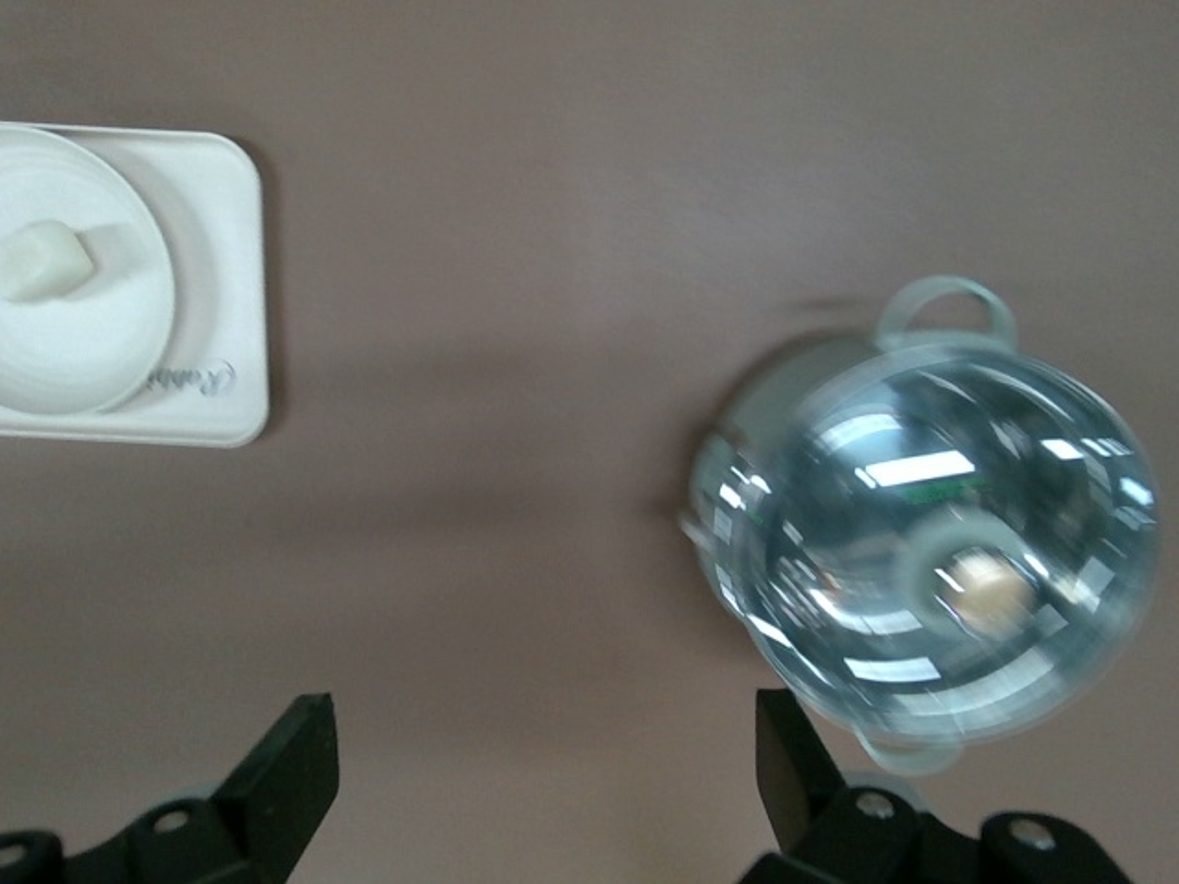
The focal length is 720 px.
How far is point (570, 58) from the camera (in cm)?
47.7
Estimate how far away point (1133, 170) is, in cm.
48.5
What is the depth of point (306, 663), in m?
0.576
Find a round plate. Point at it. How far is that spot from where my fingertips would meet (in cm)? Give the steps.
Where the fingertips would meet: at (547, 704), depth ≈ 16.4 cm
Round plate: at (80, 350), depth ≈ 52.0 cm
Ahead = object depth - fingertip depth = 52.0 - 16.4 = 35.6 cm
Right of the fingertips ≈ -36.8 cm
Down from the fingertips ≈ -12.9 cm
Total distance = sqrt(ahead^2 + right^2 + down^2) = sqrt(35.6^2 + (-36.8)^2 + (-12.9)^2) = 52.8 cm
